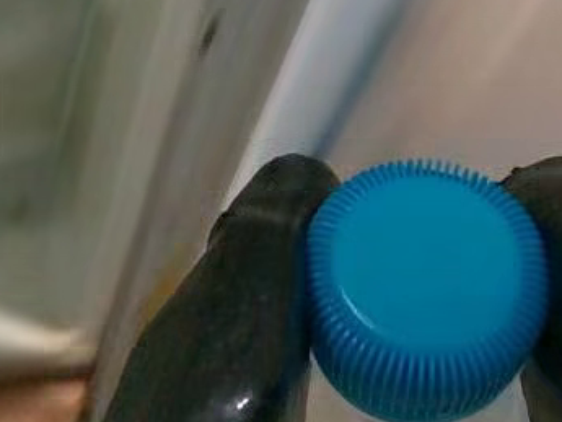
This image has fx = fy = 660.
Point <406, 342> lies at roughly 6.9 cm from the camera.
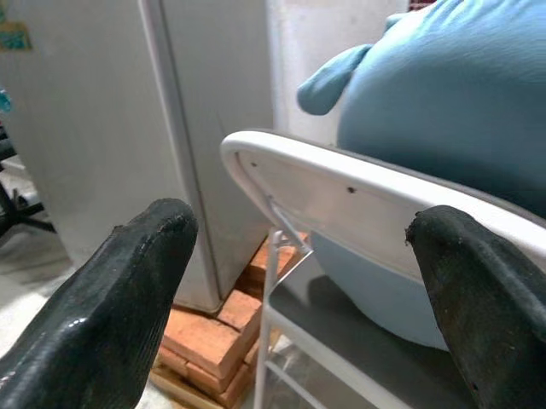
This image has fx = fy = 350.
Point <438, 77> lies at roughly 21.8 cm from the camera.
